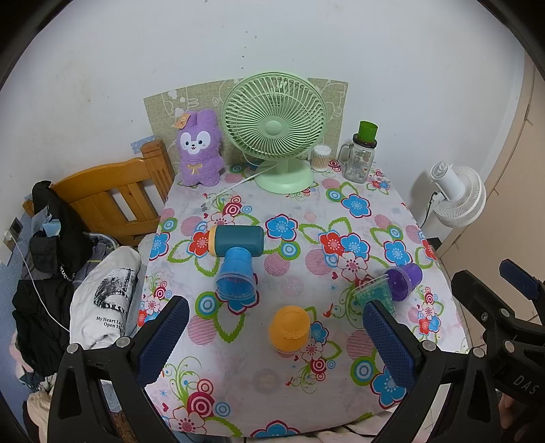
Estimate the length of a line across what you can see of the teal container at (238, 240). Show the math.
True span ≈ 11.2 cm
Edges: (208, 241), (264, 241)
Apparent span = 264 - 208 = 56 px
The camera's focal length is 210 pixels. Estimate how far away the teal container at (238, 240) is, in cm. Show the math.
Depth = focal length * true span / apparent span = 210 * 11.2 / 56 = 42.0 cm
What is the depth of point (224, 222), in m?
0.505
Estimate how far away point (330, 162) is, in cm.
67.3
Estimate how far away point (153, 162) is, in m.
0.546
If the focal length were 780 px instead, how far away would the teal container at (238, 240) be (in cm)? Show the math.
Depth = focal length * true span / apparent span = 780 * 11.2 / 56 = 156.0 cm
